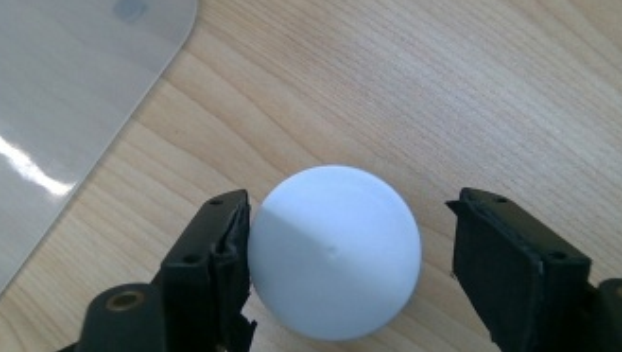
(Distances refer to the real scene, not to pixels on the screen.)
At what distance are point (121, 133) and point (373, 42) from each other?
0.331 ft

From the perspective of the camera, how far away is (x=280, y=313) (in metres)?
0.09

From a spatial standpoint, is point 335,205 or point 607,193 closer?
point 335,205

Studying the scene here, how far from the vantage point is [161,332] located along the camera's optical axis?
0.06m

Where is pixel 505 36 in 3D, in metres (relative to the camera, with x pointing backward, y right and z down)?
(-0.150, 0.071, -0.051)

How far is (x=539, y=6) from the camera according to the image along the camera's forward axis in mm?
151

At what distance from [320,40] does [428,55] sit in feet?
0.13

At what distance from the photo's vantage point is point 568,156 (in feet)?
0.47

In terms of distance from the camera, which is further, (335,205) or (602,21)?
(602,21)

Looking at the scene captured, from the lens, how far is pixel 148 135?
0.16 meters

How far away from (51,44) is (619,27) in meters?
0.21

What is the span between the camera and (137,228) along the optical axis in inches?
6.00

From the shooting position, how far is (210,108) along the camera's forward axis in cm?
15.6

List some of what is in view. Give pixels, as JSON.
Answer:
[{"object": "clear box", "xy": [33, 105]}]

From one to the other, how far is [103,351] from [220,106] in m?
0.11

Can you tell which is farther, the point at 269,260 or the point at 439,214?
the point at 439,214

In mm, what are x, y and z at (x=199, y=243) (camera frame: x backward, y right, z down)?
(-77, -21, 13)

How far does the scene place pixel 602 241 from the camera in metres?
0.14
